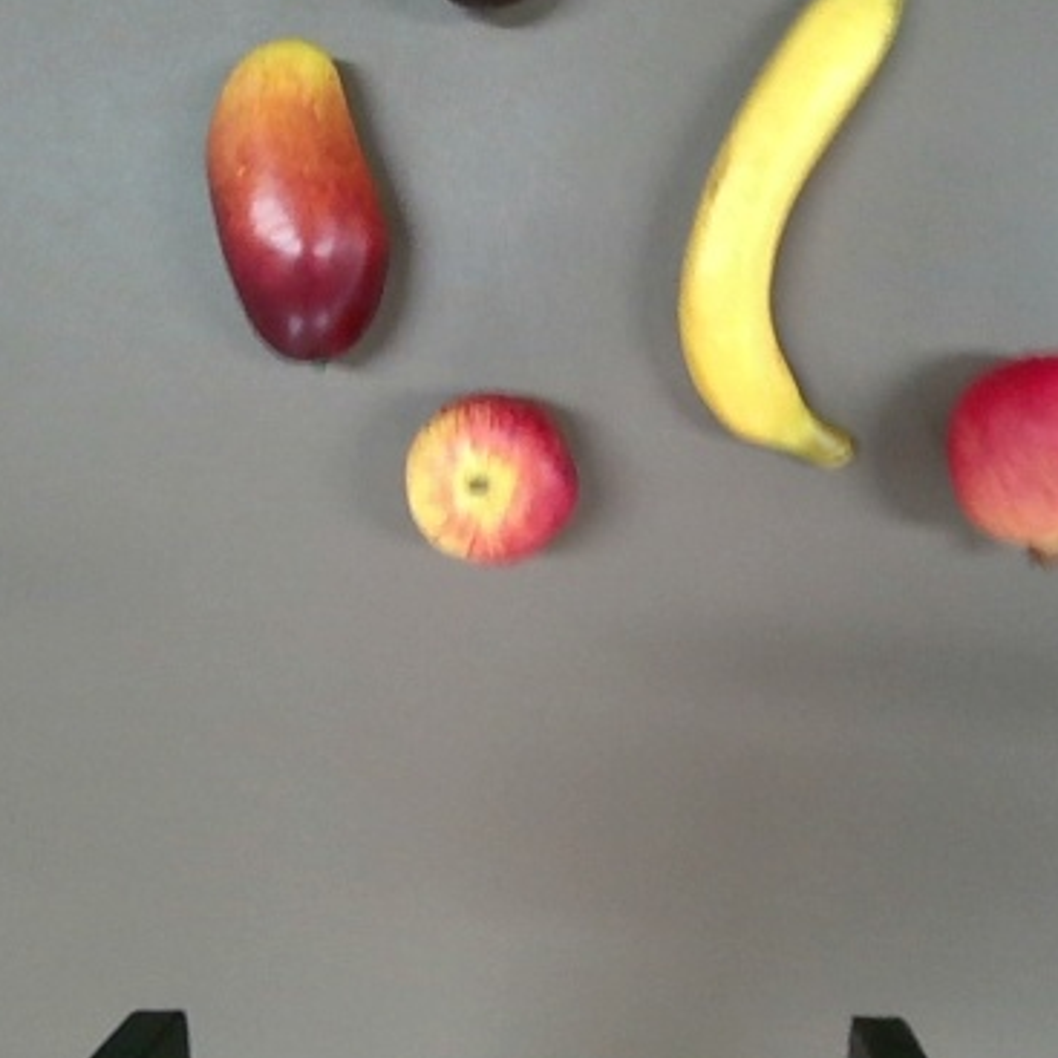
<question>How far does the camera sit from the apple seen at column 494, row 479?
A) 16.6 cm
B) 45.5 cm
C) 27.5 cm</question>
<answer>B</answer>
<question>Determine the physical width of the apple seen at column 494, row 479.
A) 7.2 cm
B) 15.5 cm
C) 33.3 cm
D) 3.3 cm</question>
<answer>A</answer>
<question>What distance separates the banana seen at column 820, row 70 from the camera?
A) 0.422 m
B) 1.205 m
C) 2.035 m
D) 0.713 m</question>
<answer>A</answer>
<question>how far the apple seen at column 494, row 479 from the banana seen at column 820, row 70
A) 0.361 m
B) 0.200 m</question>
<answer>B</answer>
